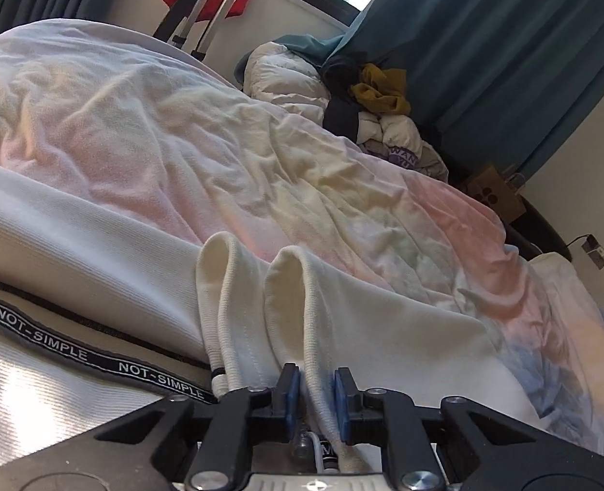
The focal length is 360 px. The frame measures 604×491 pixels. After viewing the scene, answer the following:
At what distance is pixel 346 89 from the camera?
45.15 inches

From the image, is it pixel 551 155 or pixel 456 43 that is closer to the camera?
pixel 456 43

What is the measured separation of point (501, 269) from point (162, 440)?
64.0 cm

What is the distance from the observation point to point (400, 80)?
48.55 inches

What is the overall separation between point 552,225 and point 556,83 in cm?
82.7

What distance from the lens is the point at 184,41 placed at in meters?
1.180

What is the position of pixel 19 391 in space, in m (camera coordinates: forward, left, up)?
(0.084, 0.094, -0.043)

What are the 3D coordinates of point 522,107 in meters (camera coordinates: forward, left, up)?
(1.572, -1.158, 0.777)

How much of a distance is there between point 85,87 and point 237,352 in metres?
0.290

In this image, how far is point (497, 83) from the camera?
1487 mm

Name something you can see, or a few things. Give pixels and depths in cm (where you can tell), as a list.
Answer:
- crumpled pastel duvet (227,164): 34.6 cm
- sweatshirt (308,309)

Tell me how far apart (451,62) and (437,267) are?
139.6cm

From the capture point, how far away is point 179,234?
0.247 metres

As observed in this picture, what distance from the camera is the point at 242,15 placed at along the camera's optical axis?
4.069 ft

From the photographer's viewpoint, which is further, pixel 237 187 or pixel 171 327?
pixel 237 187

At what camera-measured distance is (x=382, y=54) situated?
1.313m

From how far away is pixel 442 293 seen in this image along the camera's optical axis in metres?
0.435

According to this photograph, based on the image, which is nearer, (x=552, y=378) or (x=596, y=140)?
(x=552, y=378)
